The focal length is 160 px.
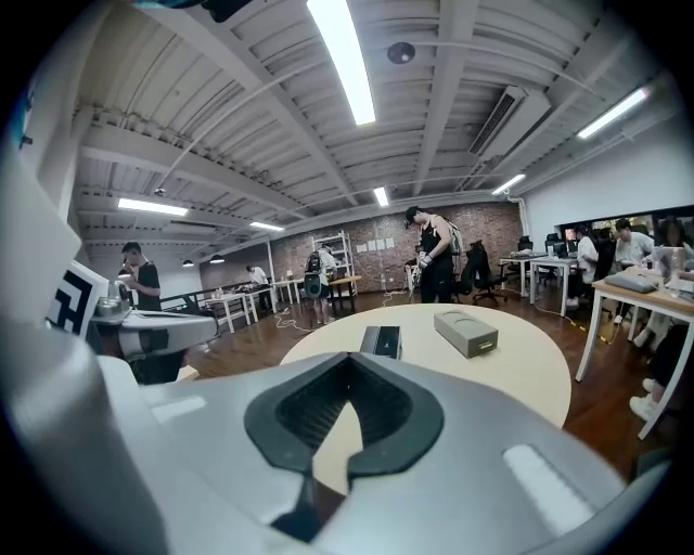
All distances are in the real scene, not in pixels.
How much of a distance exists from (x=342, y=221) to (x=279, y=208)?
2.021 m

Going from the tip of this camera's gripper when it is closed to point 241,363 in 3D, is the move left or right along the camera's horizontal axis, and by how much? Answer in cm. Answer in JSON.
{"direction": "left", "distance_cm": 142.4}

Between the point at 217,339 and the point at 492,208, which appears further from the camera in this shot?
the point at 492,208

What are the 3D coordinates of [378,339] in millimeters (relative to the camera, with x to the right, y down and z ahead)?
(88, 210, 493)

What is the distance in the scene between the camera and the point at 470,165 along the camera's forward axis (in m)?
2.848

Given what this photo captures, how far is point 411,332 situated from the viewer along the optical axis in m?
0.669

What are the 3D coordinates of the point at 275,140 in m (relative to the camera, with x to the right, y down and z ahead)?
(-1.061, -1.885, 1.807)

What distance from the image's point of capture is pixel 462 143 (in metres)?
2.130

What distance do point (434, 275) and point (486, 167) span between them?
3.209 meters

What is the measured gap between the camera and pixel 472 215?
13.104 feet

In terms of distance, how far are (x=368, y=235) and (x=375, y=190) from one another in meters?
2.069

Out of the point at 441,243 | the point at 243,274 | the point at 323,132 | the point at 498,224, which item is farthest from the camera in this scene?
the point at 243,274

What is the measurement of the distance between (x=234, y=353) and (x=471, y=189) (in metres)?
6.467

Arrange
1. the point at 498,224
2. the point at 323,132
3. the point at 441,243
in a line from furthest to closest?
the point at 498,224 > the point at 323,132 > the point at 441,243

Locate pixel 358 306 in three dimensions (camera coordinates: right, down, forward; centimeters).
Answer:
(17.3, 77.8, 384.1)

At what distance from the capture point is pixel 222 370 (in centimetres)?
156.4

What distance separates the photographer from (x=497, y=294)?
8.360ft

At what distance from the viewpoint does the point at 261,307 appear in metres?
4.535

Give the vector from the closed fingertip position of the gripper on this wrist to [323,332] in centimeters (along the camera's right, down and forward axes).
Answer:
(-13.4, 25.0, 70.2)

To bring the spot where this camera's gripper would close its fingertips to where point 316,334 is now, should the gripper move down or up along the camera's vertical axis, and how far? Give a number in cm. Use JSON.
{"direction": "down", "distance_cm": 25.5}

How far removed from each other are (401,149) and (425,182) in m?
1.685

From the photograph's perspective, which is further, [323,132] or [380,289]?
[380,289]

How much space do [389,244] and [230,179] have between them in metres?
4.152

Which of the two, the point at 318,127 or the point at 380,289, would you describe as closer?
the point at 318,127

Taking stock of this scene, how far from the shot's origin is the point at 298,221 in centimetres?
500.3

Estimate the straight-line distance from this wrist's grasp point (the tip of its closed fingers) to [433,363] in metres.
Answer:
0.477

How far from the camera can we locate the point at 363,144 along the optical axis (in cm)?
225.2
